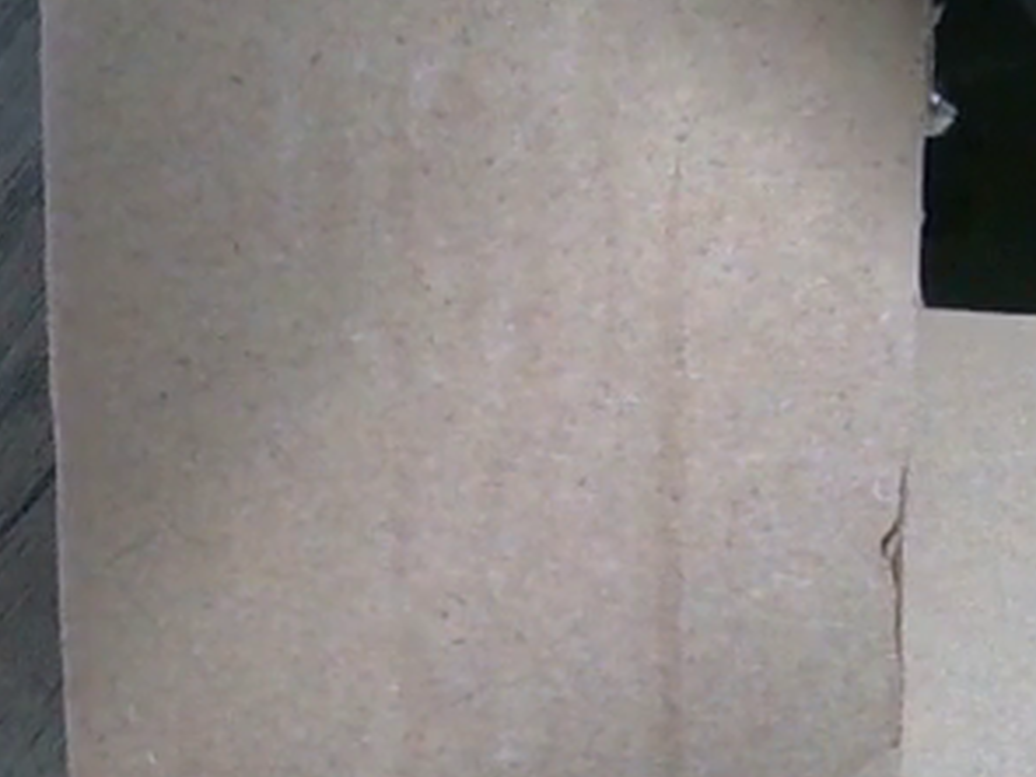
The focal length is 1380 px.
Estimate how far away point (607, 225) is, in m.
0.074
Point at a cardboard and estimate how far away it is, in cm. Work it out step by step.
Pixel: (488, 148)
Edges: (64, 612), (894, 612)
Span in the image = 894 − 64 = 830 px
Physical span ≈ 4.6 cm
Distance = focal length × physical span / span in the image = 1380 × 4.6 / 830 = 7.6 cm
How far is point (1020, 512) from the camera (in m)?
0.170
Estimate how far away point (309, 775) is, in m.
0.074
